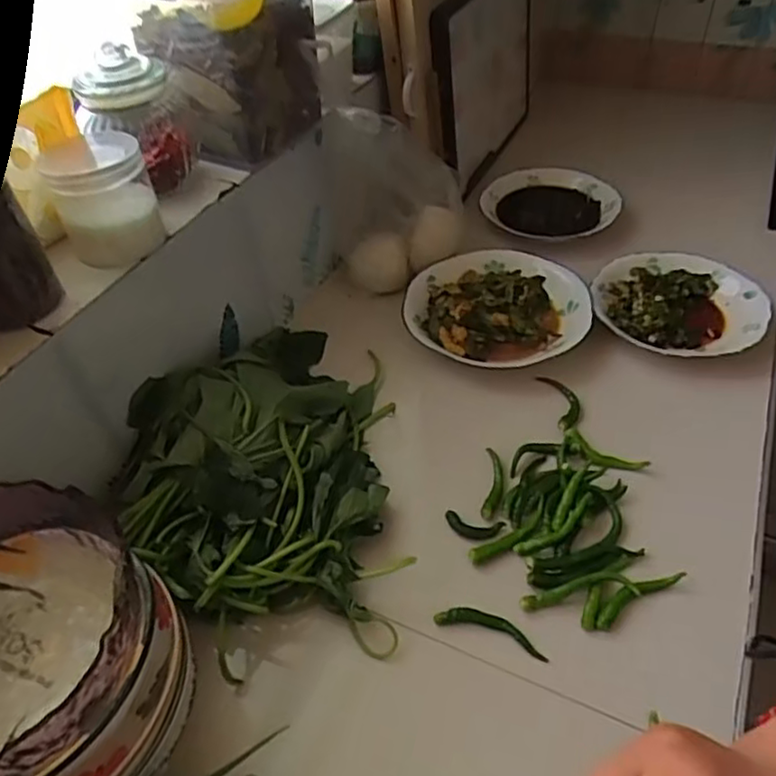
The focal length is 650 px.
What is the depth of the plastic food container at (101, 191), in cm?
57.4
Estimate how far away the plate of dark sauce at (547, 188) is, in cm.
93.2
